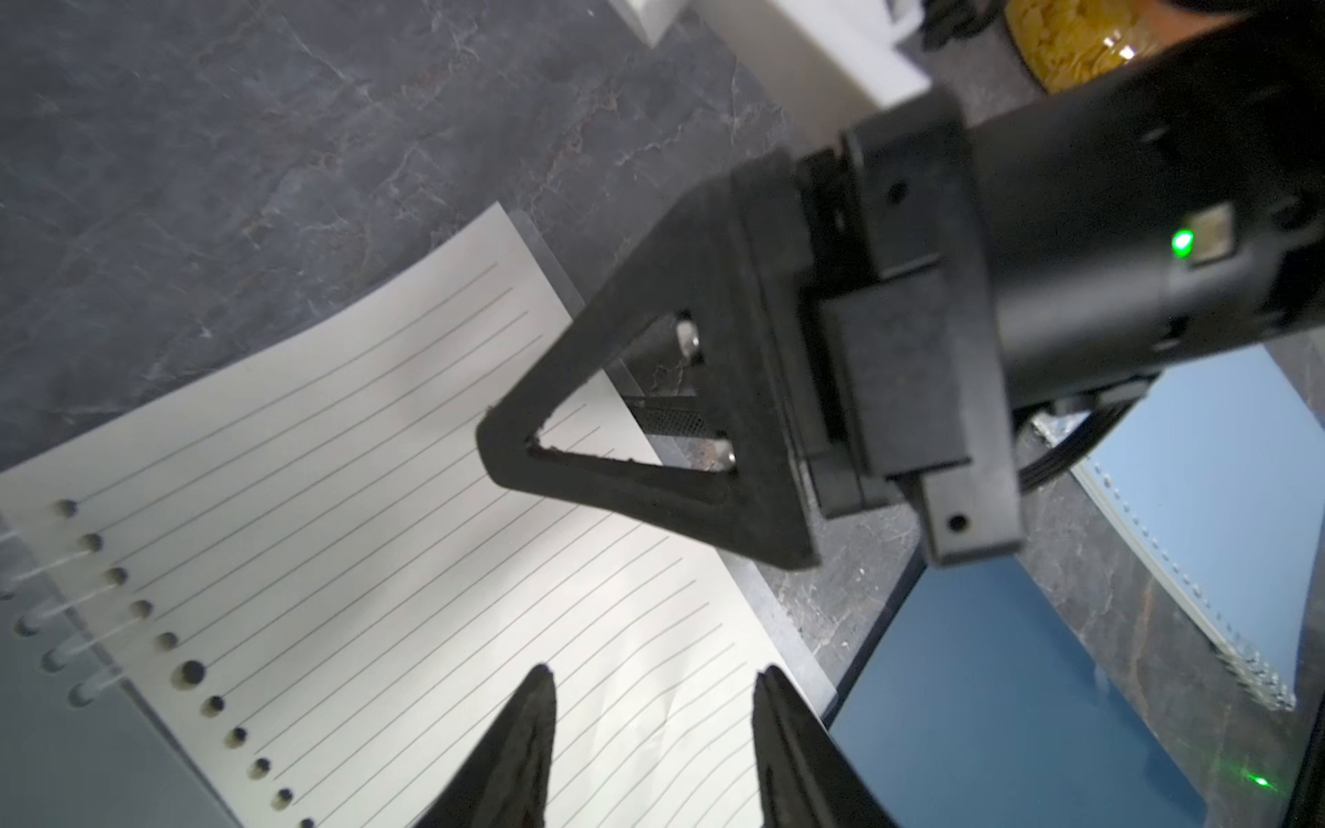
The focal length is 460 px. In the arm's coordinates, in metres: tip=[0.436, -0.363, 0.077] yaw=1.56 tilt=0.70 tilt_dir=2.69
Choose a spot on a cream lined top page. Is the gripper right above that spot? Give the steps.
Cream lined top page: at (371, 544)
Spot straight below the gripper: (594, 609)
Gap right in the picture ≈ -0.066 m
Gap up in the picture ≈ 0.023 m
Picture right, in the arm's axes = (cos(yaw), sin(yaw)) = (cos(1.56), sin(1.56)) = (0.011, 1.000)
Picture up, in the arm's axes = (-sin(yaw), cos(yaw)) = (-1.000, 0.011)
Move = gap right × picture right + gap up × picture up = -0.066 × (0.011, 1.000) + 0.023 × (-1.000, 0.011) = (-0.024, -0.066) m
Goal = tip + move = (0.436, -0.363) + (-0.024, -0.066) = (0.412, -0.429) m
Distance to move = √((-0.024)² + (-0.066)²) = 0.070 m
Lined up (within 0.02 m)? 0.070 ≥ 0.02, so no
